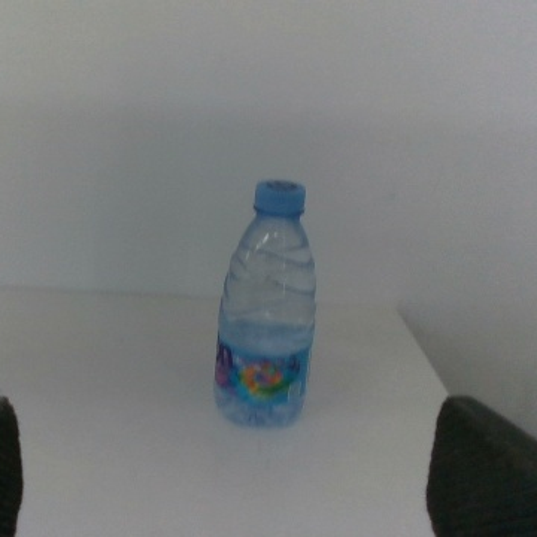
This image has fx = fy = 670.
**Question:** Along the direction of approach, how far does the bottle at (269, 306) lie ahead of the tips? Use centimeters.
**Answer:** 30.1 cm.

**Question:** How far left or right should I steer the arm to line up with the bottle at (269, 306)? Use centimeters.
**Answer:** 4.3 cm to the right.

